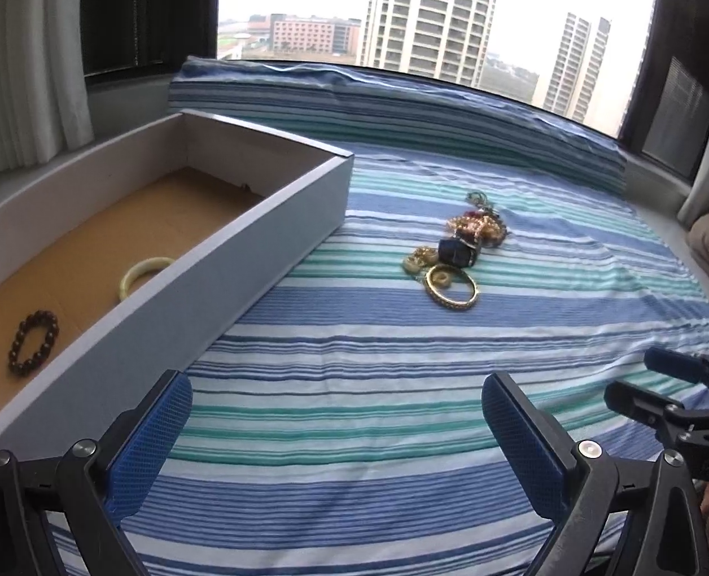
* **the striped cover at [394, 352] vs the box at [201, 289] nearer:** the box
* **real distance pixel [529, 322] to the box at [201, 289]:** 353 millimetres
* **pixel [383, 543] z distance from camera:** 199 millimetres
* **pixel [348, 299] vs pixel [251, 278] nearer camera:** pixel [251, 278]
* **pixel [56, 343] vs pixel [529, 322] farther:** pixel [529, 322]
